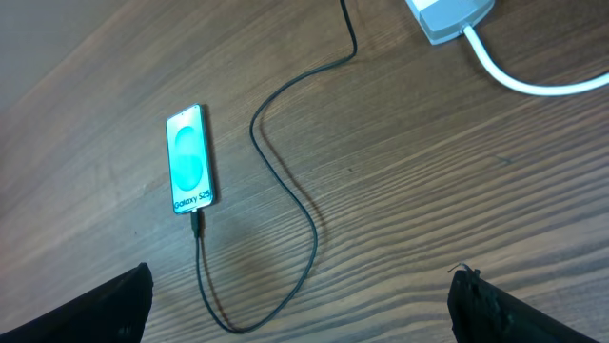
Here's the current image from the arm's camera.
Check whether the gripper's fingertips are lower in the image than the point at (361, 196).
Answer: Yes.
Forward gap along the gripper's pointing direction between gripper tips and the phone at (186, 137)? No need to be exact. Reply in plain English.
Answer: Approx. 34 cm.
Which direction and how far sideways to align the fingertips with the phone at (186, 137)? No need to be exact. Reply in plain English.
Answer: That's 16 cm to the left.
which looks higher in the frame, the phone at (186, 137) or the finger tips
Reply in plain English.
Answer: The phone at (186, 137) is higher in the frame.
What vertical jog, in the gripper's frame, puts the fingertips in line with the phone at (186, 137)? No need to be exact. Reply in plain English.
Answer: Move 7 cm down.
